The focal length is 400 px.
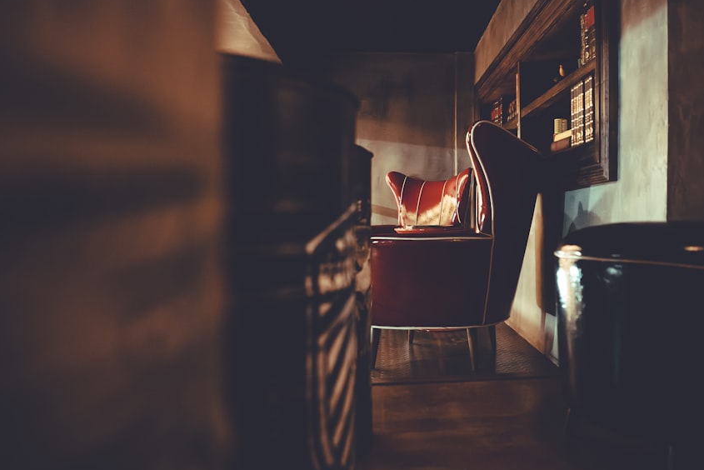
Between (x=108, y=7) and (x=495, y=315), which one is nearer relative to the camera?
(x=108, y=7)

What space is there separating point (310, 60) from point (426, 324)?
12.1ft

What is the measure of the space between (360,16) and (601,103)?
2720 millimetres

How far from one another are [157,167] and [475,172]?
4.79 feet

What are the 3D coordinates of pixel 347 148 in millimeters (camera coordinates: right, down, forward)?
(-6, -141, 661)

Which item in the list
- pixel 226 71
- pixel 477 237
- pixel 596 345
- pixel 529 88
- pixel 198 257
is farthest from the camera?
pixel 529 88

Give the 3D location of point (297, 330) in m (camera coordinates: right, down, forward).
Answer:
(-0.08, 0.13, 0.57)

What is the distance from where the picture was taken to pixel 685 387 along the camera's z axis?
0.91m

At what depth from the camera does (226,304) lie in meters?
0.54

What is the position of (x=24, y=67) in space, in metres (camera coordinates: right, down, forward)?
(-0.43, -0.22, 0.54)

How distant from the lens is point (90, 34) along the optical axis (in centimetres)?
64

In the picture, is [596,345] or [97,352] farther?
[596,345]

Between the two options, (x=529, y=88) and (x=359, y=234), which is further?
(x=529, y=88)

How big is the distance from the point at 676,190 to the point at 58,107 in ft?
5.17

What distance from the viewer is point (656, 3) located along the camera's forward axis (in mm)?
1295

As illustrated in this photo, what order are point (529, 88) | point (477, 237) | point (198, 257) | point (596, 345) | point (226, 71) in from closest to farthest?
point (226, 71) < point (198, 257) < point (596, 345) < point (477, 237) < point (529, 88)

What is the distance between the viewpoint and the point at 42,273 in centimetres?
50

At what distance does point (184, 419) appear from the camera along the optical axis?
21.6 inches

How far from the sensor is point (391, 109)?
4578 millimetres

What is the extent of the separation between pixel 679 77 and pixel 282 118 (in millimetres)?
1361

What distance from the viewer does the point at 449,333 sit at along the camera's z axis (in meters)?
2.64

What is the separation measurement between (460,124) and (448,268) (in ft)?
10.4

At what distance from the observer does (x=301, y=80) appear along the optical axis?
561 mm
